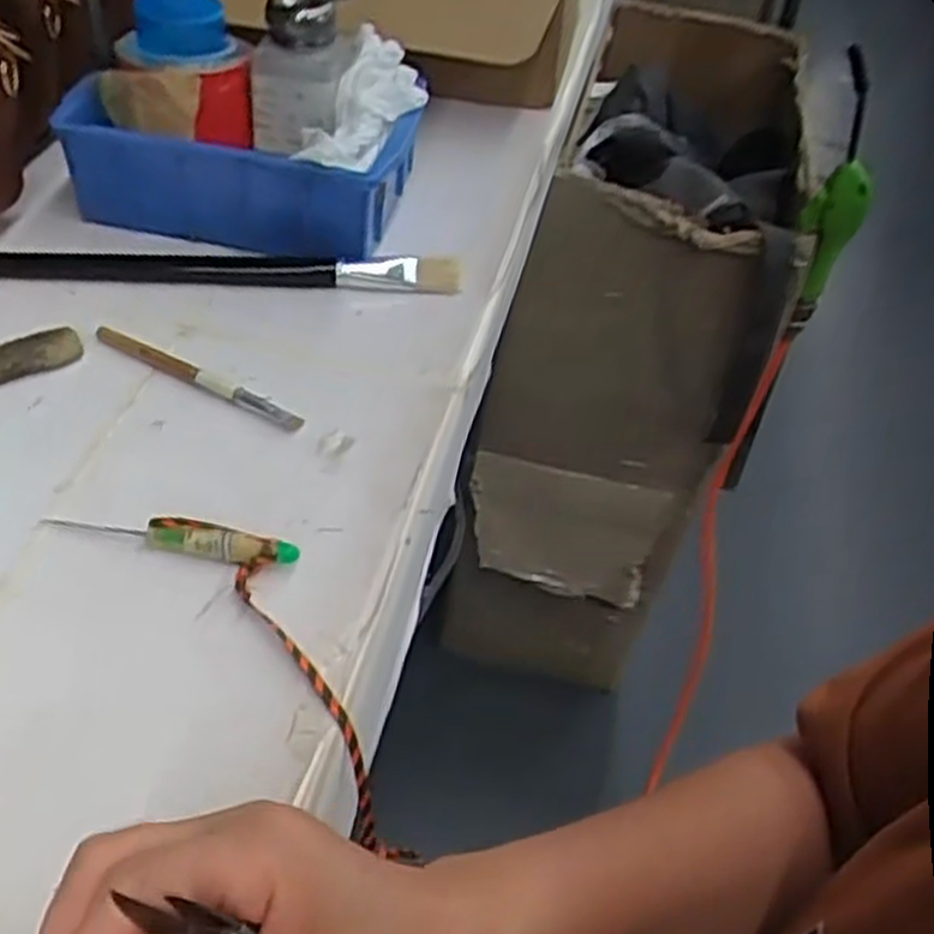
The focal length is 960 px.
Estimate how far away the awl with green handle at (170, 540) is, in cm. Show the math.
Edge pixels: (43, 519), (300, 556)
Real size ≈ 11.5 cm
Size in pixels = √((300 - 43)² + (556 - 519)²) = 260 px
Distance = focal length · real size / size in pixels = 960 · 11.5 / 260 = 42.5 cm
